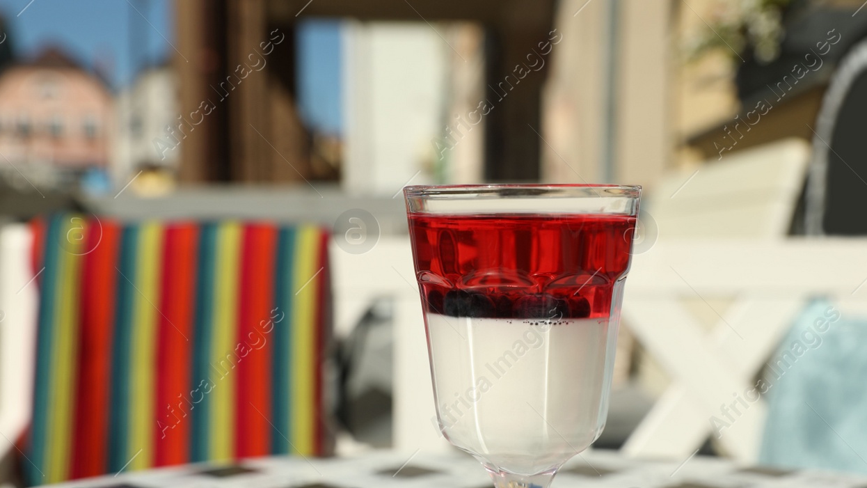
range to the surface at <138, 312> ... 1.94 meters
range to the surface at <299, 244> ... 1.98 meters
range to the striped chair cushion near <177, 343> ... 1.95 meters
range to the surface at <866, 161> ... 2.50 meters
